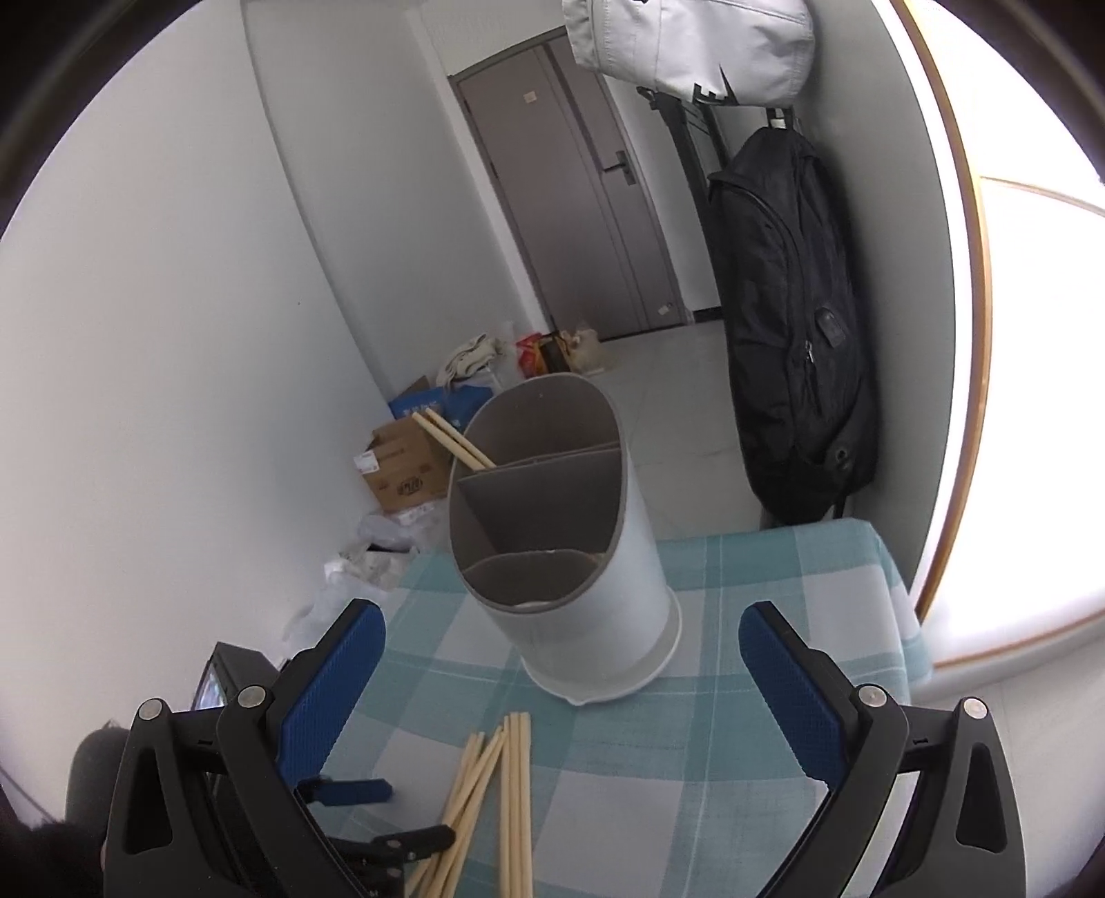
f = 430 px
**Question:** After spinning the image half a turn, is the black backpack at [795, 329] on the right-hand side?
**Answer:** No

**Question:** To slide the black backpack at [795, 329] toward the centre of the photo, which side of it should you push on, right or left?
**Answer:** Right

